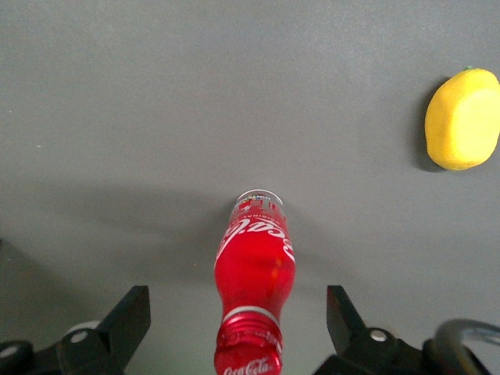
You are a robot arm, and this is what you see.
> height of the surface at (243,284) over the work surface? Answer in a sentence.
The surface at (243,284) is 145 mm above the work surface.
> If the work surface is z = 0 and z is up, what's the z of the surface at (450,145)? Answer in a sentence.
Relative to the work surface, the height of the surface at (450,145) is 33 mm.
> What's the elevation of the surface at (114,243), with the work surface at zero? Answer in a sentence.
The surface at (114,243) is 0 mm above the work surface.
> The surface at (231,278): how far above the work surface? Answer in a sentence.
The surface at (231,278) is 138 mm above the work surface.
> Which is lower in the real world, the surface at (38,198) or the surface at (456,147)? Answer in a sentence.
Of the surface at (38,198) and the surface at (456,147), the surface at (38,198) is lower.
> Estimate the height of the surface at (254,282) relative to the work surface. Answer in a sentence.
Measured up from the work surface, the surface at (254,282) is at 144 mm.
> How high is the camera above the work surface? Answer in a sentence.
The lens's height over the work surface is 284 mm.
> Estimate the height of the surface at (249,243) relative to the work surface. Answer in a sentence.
The surface at (249,243) is 119 mm above the work surface.
